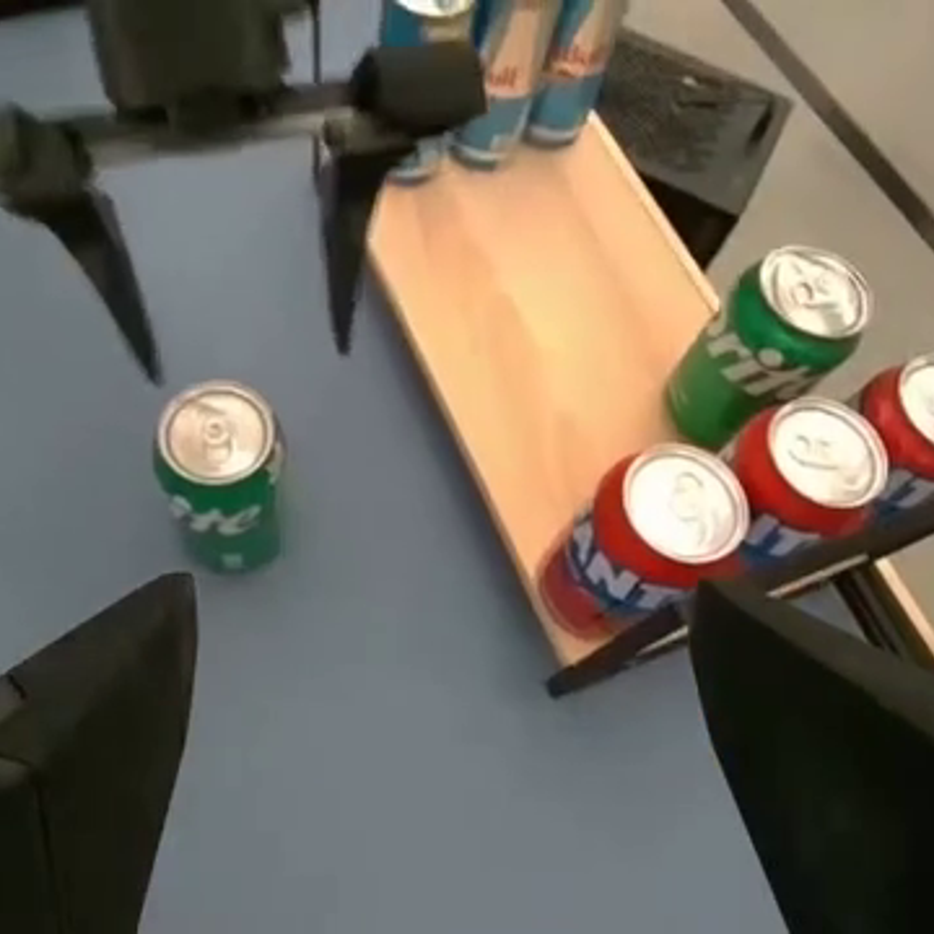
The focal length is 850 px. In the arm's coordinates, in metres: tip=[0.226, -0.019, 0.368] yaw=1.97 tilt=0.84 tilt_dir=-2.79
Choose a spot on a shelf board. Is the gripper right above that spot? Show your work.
Shelf board: pixel (535, 338)
Spot straight below the gripper: (361, 832)
Offset right in the image ≈ 0.105 m
Offset up in the image ≈ 0.286 m
Image right, in the arm's axes = (cos(yaw), sin(yaw)) = (cos(1.97), sin(1.97)) = (-0.389, 0.921)
Image up, in the arm's axes = (-sin(yaw), cos(yaw)) = (-0.921, -0.389)
Move = offset right * image right + offset up * image up = 0.105 * (-0.389, 0.921) + 0.286 * (-0.921, -0.389) = (-0.304, -0.015) m
New position = tip + move = (0.226, -0.019) + (-0.304, -0.015) = (-0.078, -0.034) m
Distance to move = sqrt((-0.304)^2 + (-0.015)^2) = 0.304 m
Lined up (within 0.02 m)? 0.304 >= 0.02, so no
